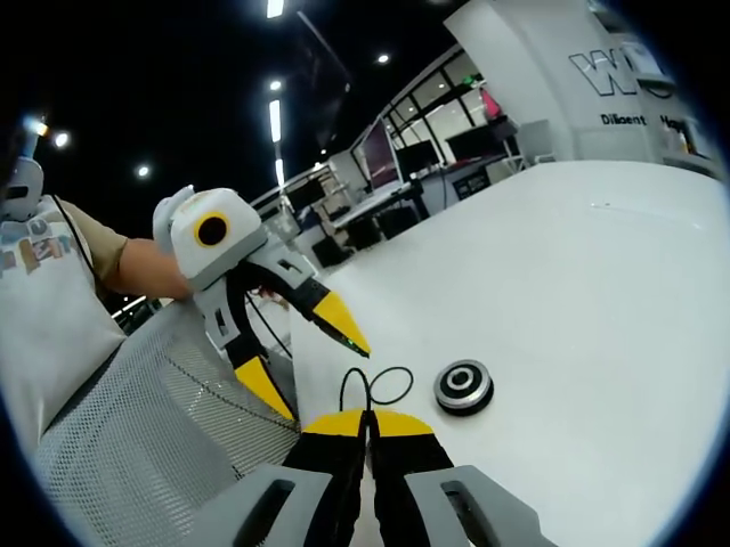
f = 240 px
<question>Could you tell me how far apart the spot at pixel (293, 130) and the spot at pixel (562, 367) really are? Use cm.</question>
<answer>400.3 cm</answer>
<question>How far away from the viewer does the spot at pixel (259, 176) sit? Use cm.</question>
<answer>376.7 cm</answer>
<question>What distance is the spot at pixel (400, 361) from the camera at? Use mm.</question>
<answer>232 mm</answer>
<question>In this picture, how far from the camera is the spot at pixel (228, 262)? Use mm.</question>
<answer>173 mm</answer>
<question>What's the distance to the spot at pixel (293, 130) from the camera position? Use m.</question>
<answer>2.992 m</answer>
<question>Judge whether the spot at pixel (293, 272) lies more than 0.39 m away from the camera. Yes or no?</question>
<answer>no</answer>
